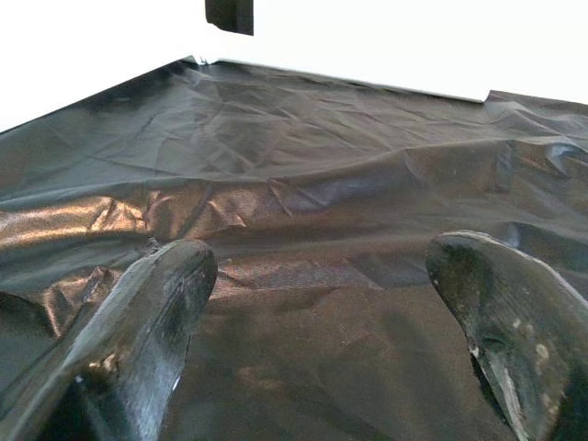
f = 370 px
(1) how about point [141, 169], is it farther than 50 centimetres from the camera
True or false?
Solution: false
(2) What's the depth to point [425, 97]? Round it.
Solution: 42 centimetres
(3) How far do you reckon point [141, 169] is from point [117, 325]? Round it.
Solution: 20 centimetres
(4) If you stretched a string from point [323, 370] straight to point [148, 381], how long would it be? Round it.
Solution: 10 centimetres
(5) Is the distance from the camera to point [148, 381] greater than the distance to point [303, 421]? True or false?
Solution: false
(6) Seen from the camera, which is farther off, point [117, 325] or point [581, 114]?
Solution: point [581, 114]
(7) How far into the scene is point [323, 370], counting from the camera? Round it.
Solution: 15 centimetres
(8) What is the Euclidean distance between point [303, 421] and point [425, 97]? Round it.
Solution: 38 centimetres
